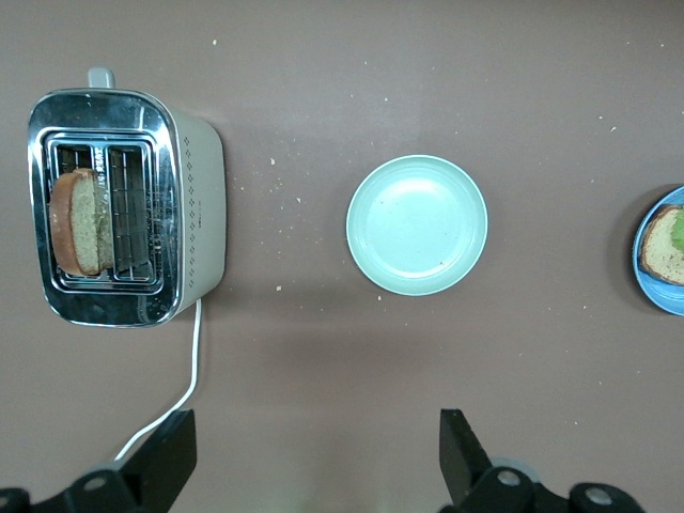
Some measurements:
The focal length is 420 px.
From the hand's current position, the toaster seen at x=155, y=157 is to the left.
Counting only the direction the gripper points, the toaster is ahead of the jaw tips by 263mm.
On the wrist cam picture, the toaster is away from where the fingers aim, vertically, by 143mm up.
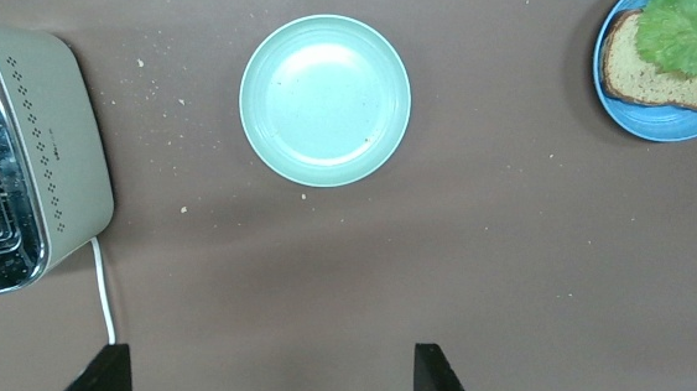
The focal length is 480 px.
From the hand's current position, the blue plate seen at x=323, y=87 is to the right.
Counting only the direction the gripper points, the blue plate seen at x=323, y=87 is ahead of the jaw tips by 419mm.
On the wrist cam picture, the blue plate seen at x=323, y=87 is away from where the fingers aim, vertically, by 127mm up.
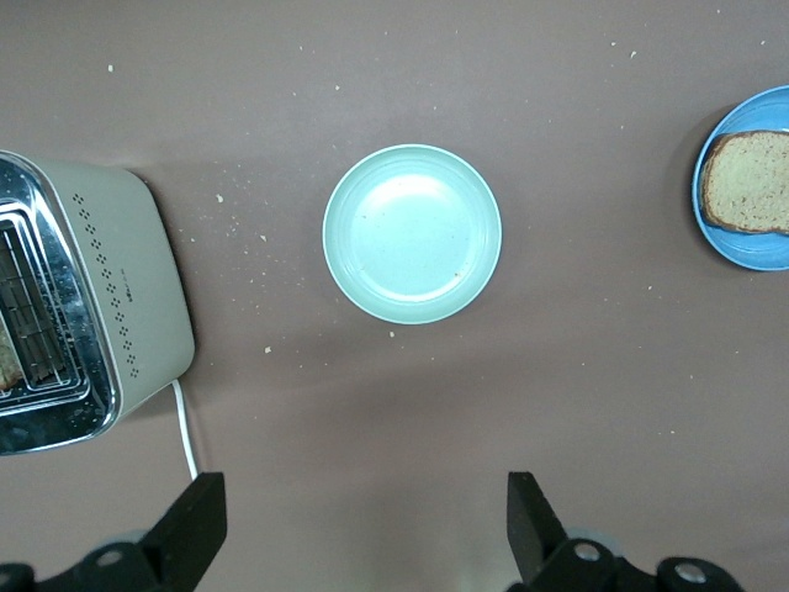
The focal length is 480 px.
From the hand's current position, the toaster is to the left.
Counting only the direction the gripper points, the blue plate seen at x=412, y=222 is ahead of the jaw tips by 393mm.
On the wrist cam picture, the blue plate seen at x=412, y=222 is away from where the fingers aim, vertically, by 117mm up.
